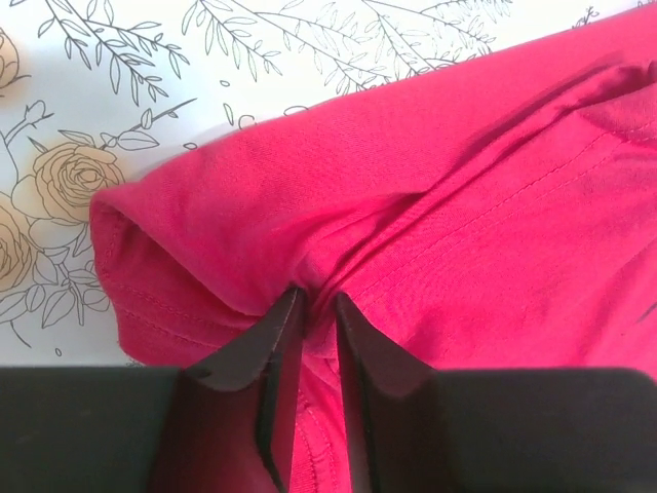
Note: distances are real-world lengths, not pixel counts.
d(pixel x=311, y=412, pixel x=538, y=133)	14.2 centimetres.
pixel x=403, y=303 depth from viewpoint	15.4 centimetres.
distant one of pixel x=311, y=412, pixel x=347, y=269	Pixel x=311, y=412.
pixel x=538, y=133 depth value	13.9 centimetres.
greater camera distance (pixel x=60, y=305, pixel x=606, y=334)	Pixel x=606, y=334.
viewer distance to pixel x=354, y=51	13.0 centimetres.
